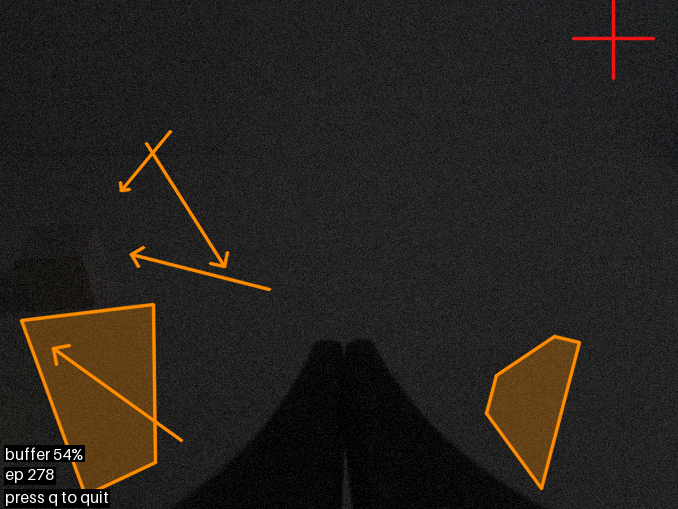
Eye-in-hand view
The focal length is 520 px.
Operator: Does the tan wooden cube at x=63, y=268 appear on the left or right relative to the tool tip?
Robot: Hmm, left.
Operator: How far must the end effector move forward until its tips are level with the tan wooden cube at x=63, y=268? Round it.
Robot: Looks like 27 centimeters.
